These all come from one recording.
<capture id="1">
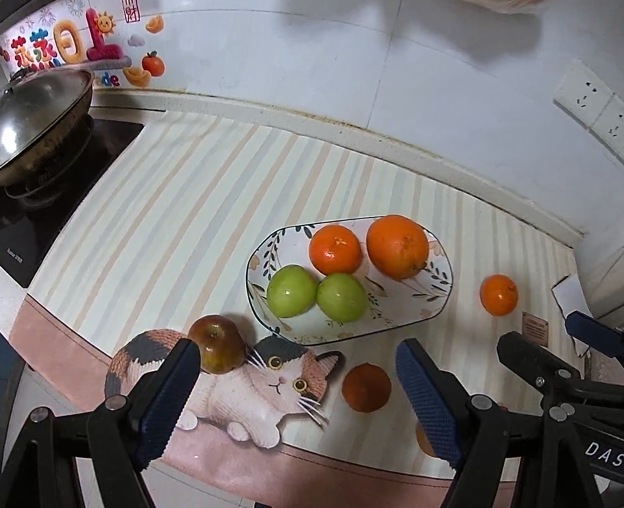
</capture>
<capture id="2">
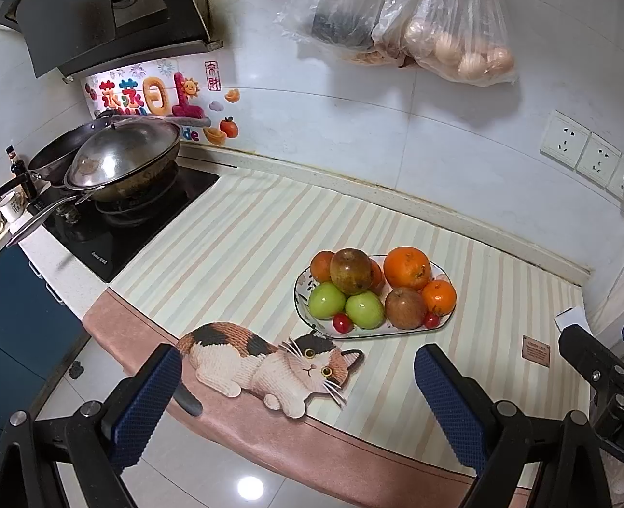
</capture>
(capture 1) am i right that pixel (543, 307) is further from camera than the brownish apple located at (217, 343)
yep
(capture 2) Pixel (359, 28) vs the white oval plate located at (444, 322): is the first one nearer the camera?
yep
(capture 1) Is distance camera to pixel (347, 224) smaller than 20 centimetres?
nope
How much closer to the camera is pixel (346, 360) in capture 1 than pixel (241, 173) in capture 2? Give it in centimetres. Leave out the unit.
41.5
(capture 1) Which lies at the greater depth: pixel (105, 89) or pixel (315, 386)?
pixel (105, 89)
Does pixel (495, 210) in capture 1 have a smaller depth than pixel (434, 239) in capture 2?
yep
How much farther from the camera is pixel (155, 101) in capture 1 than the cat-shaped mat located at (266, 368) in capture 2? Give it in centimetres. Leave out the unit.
10.8
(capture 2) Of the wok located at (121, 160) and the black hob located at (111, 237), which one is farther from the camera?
black hob
